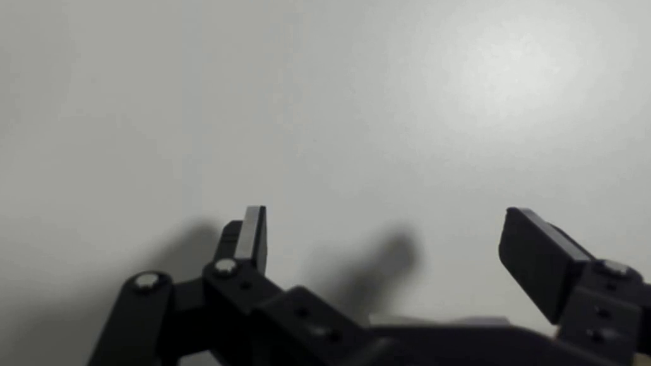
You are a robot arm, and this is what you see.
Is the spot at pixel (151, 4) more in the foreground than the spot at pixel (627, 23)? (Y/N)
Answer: Y.
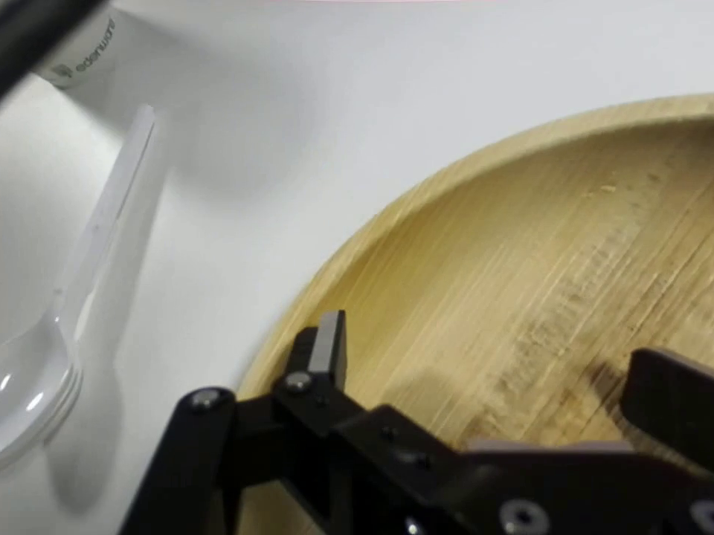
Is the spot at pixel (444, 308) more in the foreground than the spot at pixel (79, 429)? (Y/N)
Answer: Y.
